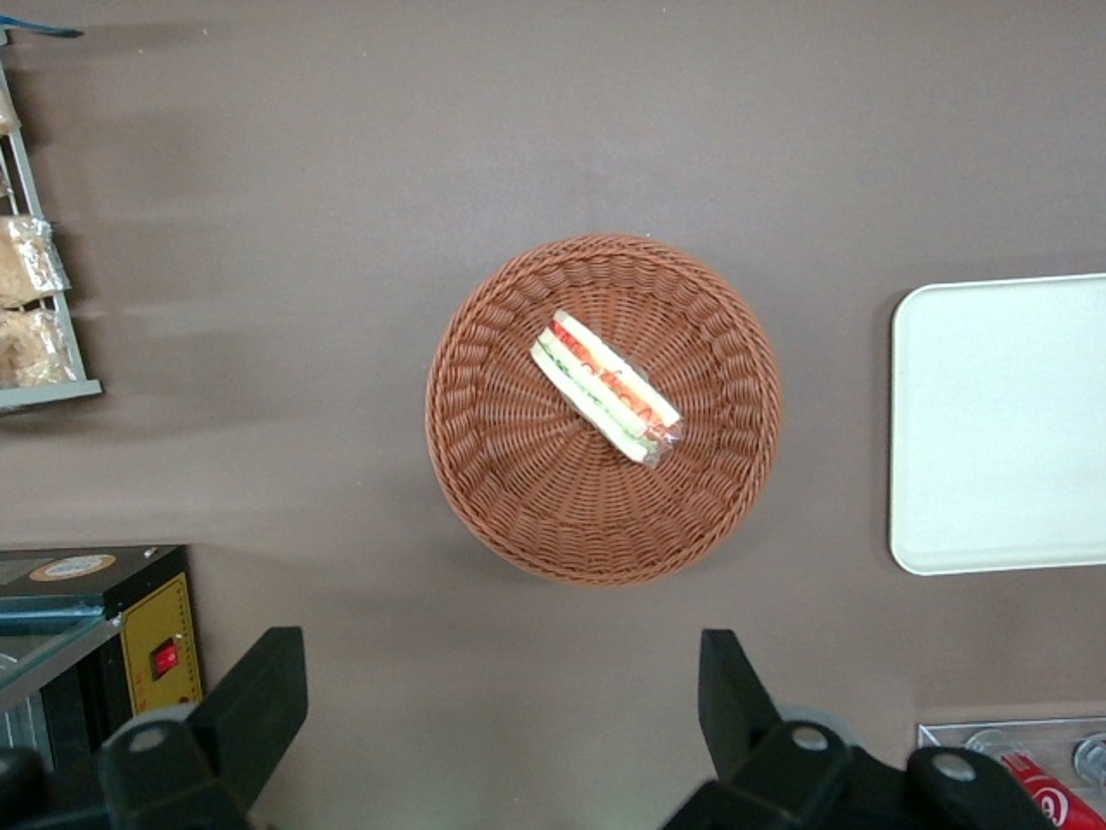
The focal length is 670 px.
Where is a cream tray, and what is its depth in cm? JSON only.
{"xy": [1003, 424], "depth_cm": 60.2}
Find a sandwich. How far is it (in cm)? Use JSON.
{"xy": [605, 388], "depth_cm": 50.5}
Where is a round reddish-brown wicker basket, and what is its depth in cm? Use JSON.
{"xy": [500, 467], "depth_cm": 60.3}
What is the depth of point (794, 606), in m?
0.633
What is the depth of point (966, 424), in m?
0.602
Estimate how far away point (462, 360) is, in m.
0.562
